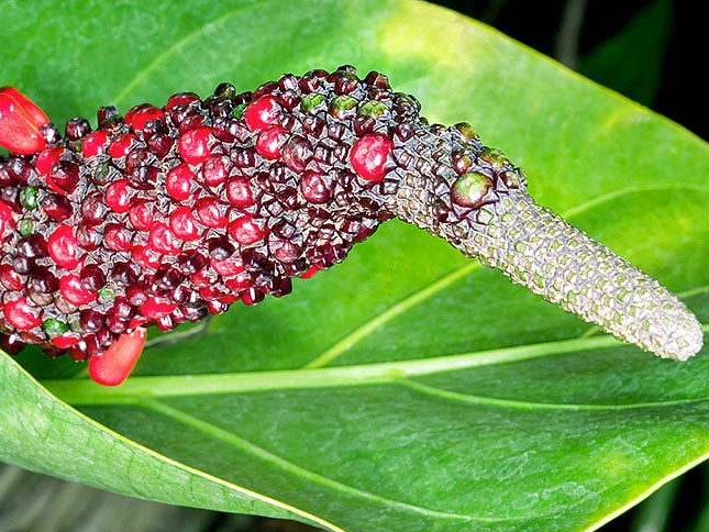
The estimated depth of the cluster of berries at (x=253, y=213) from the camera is 23.4 cm.
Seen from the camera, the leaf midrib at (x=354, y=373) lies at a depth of 28.1 cm.
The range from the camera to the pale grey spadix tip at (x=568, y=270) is 21.9 cm.
